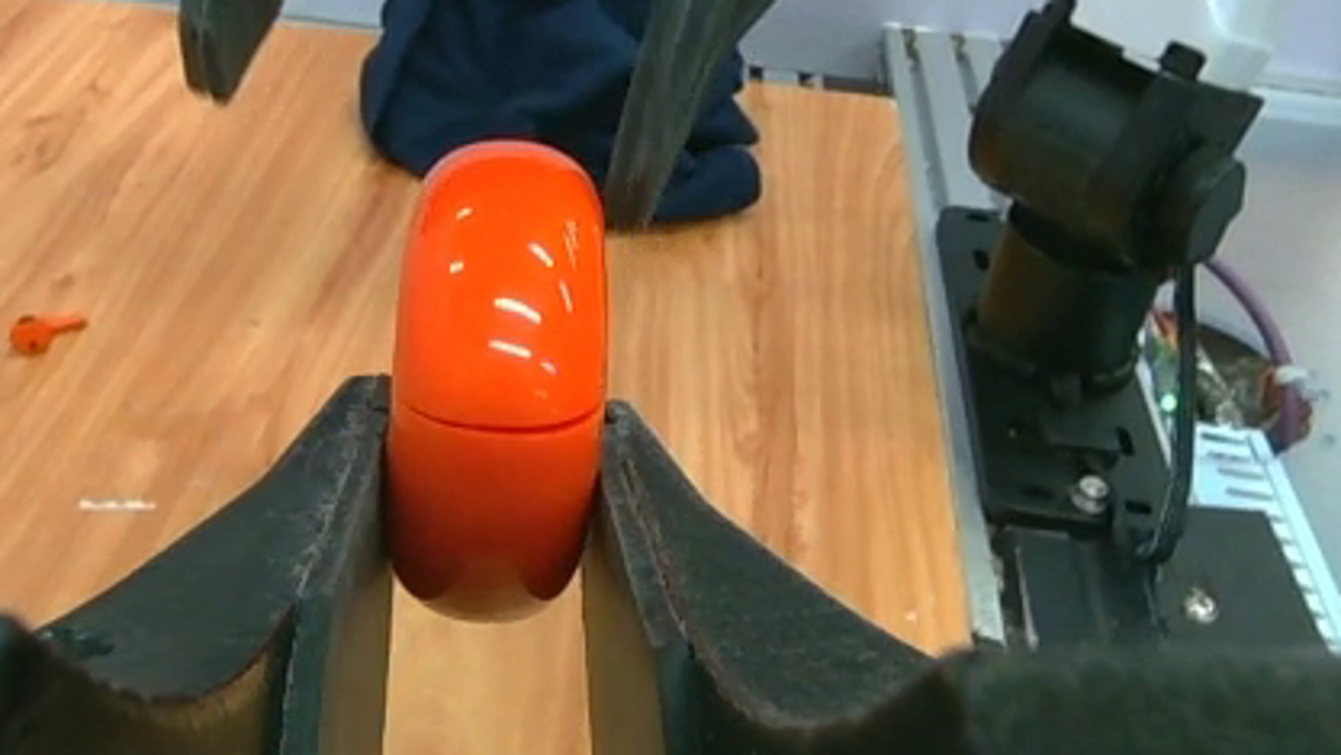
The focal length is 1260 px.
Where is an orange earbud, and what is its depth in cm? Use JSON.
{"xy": [500, 297], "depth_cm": 11.3}
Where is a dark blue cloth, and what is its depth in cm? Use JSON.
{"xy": [516, 30], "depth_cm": 61.6}
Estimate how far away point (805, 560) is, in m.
0.436
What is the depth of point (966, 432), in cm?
49.2
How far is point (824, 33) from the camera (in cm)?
79.5
